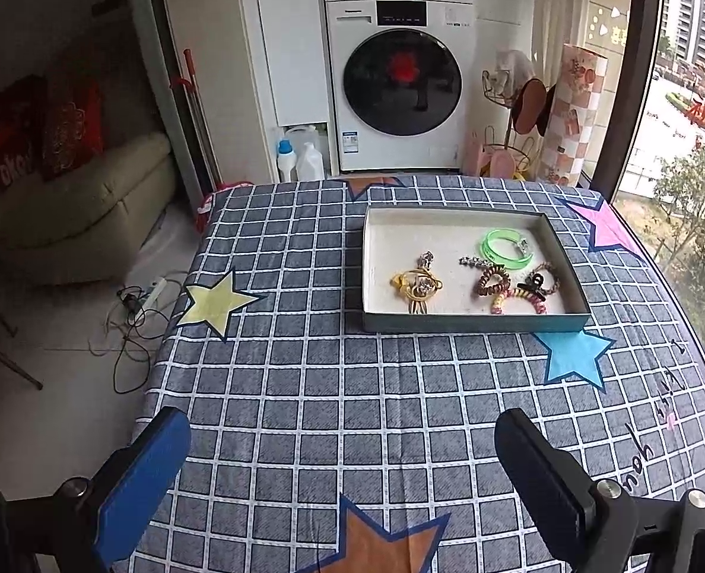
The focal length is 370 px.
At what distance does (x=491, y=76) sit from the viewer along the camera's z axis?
1289mm

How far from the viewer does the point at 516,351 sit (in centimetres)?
40.0

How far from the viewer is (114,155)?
3.334 feet

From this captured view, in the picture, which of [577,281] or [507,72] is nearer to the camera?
[577,281]

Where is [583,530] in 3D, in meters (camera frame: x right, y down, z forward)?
(0.052, 0.053, 0.055)

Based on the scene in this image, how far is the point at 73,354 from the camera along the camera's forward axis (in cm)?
106.9

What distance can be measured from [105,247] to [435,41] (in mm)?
1464

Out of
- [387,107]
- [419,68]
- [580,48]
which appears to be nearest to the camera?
[580,48]

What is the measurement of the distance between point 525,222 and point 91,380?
52.63 inches

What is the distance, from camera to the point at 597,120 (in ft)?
3.576

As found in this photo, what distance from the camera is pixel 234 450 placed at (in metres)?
0.335

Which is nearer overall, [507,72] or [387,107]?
[507,72]

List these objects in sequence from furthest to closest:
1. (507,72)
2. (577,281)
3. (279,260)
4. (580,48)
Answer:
1. (507,72)
2. (580,48)
3. (279,260)
4. (577,281)

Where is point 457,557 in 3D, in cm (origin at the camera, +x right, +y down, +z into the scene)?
(9.7, 24.0, 25.3)

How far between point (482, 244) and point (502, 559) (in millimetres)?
418

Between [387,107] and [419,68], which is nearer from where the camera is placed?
[419,68]

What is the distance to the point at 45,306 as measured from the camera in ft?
4.059

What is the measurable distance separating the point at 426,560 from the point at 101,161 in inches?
54.28

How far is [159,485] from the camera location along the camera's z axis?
8.0 cm

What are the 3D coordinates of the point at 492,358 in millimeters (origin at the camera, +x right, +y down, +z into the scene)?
(162, 81, 396)

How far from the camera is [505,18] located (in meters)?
1.126

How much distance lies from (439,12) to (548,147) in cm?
68.2

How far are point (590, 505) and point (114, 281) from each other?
1.640 metres
